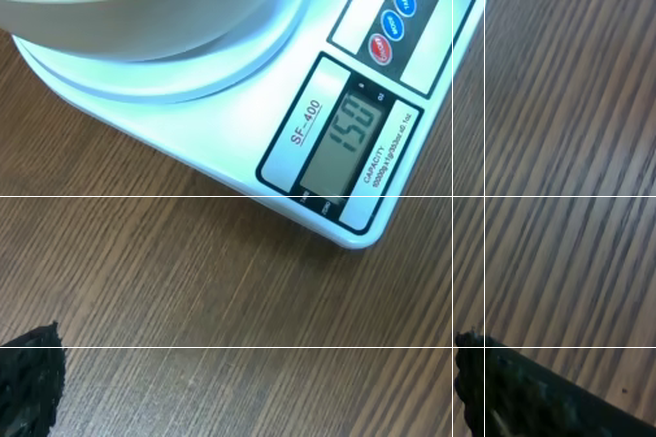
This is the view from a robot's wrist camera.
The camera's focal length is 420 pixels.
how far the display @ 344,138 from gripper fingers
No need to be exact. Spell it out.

one hundred eighteen millimetres

